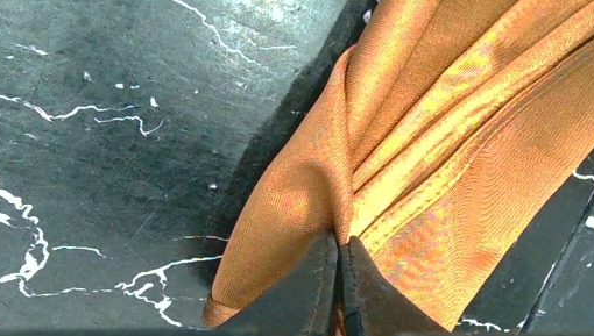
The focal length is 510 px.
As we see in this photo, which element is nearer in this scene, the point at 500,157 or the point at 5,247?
the point at 5,247

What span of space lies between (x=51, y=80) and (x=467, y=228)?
135mm

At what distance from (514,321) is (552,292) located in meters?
0.026

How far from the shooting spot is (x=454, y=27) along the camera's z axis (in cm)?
15.4

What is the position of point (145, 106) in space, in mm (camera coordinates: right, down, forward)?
(-40, -16, 138)

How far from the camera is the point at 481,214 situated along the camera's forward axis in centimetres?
17.5

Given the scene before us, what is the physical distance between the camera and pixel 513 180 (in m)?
0.175

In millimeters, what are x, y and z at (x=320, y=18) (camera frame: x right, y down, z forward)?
(7, -43, 145)

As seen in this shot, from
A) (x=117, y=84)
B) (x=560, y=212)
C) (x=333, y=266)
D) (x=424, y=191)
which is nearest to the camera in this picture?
(x=333, y=266)

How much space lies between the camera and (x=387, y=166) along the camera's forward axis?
158mm

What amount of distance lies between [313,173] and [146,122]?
0.154 ft

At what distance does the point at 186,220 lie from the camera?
153mm

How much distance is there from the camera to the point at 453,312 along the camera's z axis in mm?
181

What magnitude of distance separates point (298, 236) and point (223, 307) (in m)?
0.036

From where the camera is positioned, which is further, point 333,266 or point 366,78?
point 366,78

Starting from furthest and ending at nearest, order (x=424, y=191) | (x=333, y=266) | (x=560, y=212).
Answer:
(x=560, y=212)
(x=424, y=191)
(x=333, y=266)

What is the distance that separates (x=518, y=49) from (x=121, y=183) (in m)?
0.129

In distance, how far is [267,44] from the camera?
143 millimetres

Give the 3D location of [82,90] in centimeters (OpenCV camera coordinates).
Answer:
(-5.3, -1.9, 13.2)

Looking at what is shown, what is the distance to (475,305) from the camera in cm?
20.9

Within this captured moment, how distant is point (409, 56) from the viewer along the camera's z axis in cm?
14.7

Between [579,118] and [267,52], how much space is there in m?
0.117
